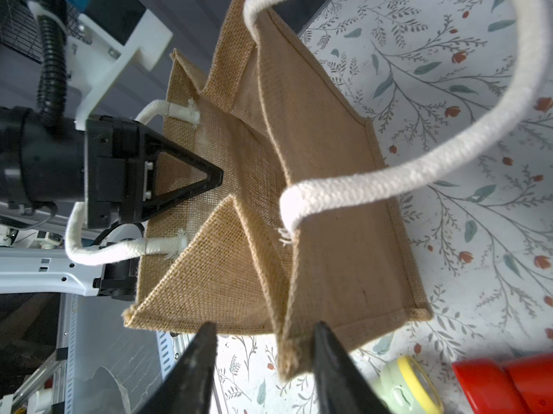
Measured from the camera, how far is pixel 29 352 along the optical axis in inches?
36.06

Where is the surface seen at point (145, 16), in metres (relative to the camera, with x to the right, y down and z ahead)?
(-0.084, -0.114, 0.144)

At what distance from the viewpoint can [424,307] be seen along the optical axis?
0.840ft

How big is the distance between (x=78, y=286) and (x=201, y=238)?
0.34 meters

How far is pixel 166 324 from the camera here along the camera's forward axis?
0.13 meters

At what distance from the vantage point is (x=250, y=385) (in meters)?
0.34

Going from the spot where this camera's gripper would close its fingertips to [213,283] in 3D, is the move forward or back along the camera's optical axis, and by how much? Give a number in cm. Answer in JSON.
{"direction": "forward", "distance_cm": 3.4}

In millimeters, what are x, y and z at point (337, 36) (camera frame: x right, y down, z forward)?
(113, -299, 437)

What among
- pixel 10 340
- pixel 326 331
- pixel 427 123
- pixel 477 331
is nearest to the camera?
pixel 326 331

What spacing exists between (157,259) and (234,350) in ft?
0.85

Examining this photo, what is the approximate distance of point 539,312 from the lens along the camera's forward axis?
21.9cm

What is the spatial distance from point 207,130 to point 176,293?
0.15 meters

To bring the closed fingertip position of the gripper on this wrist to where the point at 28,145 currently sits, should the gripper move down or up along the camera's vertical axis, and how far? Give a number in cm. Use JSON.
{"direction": "up", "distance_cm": 8.4}

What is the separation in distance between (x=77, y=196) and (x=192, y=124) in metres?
0.11

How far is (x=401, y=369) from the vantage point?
8.86 inches

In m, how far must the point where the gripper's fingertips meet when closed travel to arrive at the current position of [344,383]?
0.04

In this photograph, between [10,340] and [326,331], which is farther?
[10,340]

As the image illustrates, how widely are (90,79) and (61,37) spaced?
24 millimetres

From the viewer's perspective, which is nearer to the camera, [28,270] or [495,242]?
[495,242]

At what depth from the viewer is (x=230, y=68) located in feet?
0.66

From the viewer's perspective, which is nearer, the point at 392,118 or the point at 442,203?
the point at 442,203

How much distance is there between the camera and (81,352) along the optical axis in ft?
1.95

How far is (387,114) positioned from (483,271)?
217mm

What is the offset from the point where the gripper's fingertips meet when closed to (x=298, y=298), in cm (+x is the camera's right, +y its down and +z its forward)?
(1.1, -1.6, -0.6)

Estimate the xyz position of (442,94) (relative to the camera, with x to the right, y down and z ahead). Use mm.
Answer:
(217, -138, 311)

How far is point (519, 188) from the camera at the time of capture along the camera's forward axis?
0.25 meters

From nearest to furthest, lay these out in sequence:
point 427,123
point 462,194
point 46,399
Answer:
point 462,194
point 427,123
point 46,399
